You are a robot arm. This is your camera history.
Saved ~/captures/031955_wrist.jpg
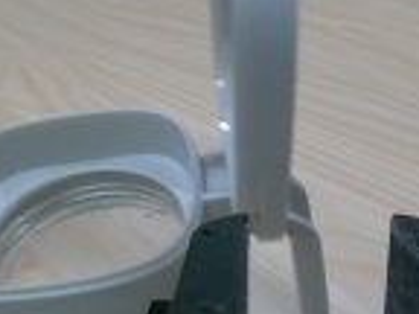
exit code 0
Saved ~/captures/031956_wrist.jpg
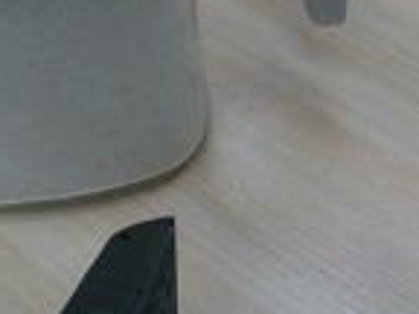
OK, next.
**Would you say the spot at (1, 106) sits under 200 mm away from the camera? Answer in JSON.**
{"estimate": true}

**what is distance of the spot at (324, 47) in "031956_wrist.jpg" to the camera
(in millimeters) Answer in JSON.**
{"estimate_mm": 192}

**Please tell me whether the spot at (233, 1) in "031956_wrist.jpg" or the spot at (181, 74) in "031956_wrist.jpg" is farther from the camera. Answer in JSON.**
{"estimate": "spot at (233, 1) in \"031956_wrist.jpg\""}

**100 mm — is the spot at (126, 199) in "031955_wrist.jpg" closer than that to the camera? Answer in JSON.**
{"estimate": false}

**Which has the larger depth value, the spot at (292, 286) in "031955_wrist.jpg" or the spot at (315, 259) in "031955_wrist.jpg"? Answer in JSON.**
{"estimate": "spot at (292, 286) in \"031955_wrist.jpg\""}

